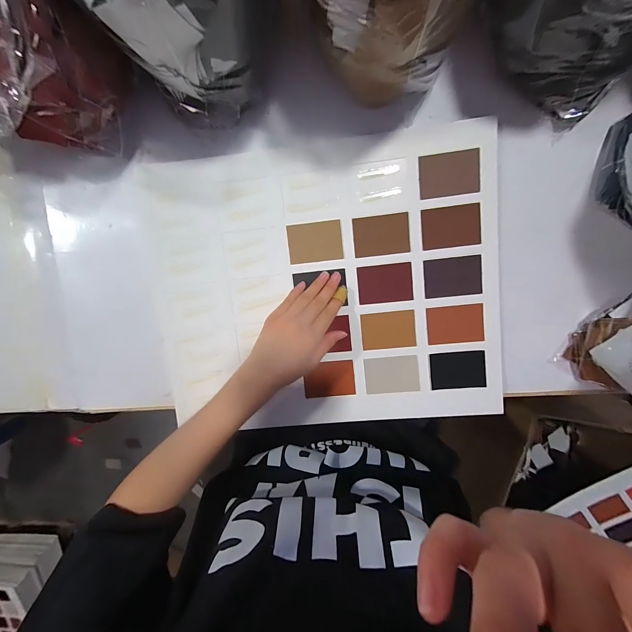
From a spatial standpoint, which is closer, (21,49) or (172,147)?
(21,49)

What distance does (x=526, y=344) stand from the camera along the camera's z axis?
13.94 inches

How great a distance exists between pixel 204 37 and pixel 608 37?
0.342 metres

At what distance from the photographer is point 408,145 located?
1.077 feet

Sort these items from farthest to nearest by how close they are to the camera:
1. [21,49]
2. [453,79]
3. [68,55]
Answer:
[453,79] > [68,55] > [21,49]

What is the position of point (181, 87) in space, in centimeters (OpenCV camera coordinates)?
(-13.0, -22.2, 27.2)

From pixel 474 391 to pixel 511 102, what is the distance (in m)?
0.339

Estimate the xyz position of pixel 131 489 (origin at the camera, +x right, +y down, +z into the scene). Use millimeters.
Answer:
(-206, 194, 314)

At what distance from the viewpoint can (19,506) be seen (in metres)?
1.408

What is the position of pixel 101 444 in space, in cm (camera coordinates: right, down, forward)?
(-101.5, 61.1, 132.8)

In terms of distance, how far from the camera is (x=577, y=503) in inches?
24.76

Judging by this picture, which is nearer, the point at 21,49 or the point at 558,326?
the point at 21,49

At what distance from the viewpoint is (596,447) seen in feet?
2.489

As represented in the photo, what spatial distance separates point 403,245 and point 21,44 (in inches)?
15.22

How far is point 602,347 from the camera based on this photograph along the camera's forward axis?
31.7 cm

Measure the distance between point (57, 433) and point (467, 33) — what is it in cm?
175.1

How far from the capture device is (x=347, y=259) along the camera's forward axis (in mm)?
353

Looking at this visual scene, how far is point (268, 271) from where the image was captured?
0.359 m

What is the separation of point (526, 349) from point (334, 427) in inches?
10.96

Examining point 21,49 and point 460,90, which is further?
point 460,90

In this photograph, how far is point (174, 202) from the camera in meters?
0.349

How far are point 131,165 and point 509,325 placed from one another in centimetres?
51.7

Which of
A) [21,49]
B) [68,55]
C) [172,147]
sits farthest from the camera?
[172,147]
